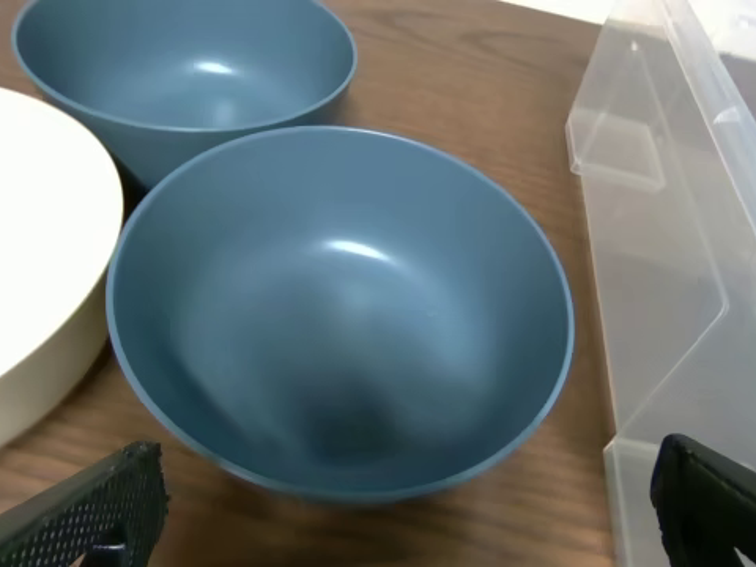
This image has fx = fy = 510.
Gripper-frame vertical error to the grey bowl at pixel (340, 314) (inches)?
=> 2.0 inches down
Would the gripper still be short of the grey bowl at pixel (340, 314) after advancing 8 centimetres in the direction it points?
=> Yes
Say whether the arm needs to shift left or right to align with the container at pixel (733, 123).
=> Right
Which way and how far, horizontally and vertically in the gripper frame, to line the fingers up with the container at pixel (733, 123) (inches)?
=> 4.4 inches right, then 1.8 inches up
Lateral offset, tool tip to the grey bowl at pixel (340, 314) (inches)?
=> 1.1 inches left
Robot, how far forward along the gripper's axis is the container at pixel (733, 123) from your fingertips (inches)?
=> 4.1 inches
